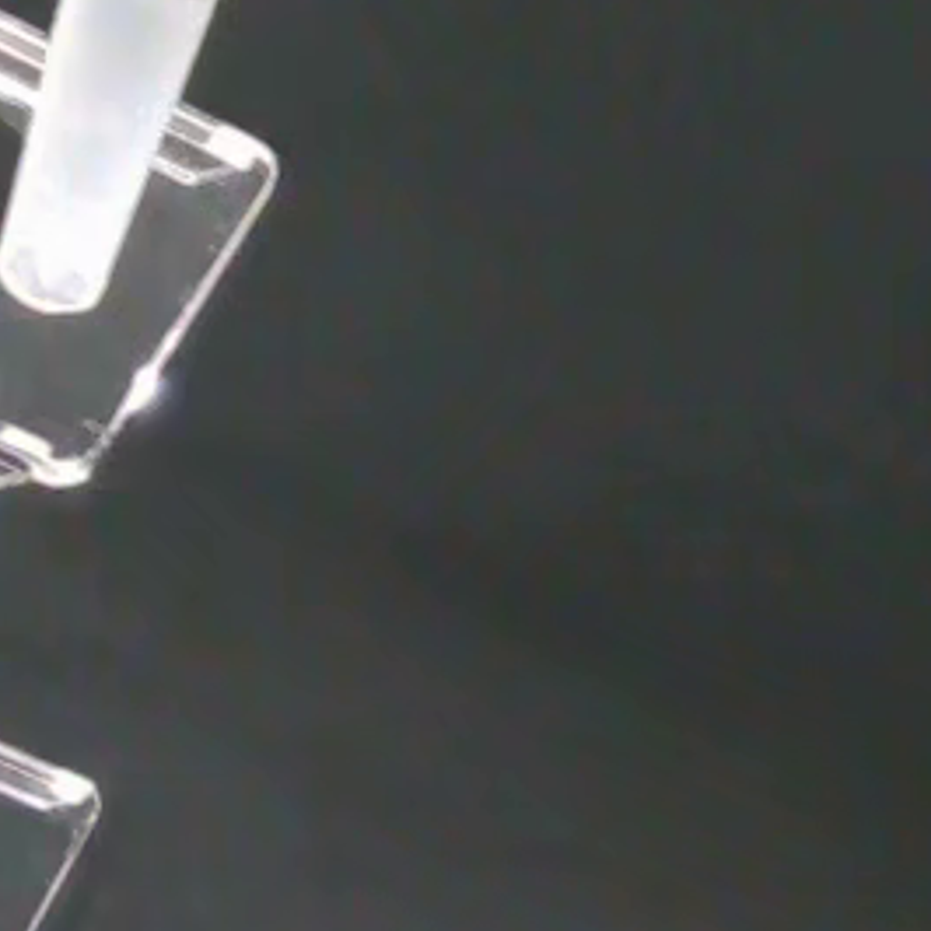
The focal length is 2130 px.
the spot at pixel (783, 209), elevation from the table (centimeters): 0.0
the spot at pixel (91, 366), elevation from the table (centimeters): 18.5
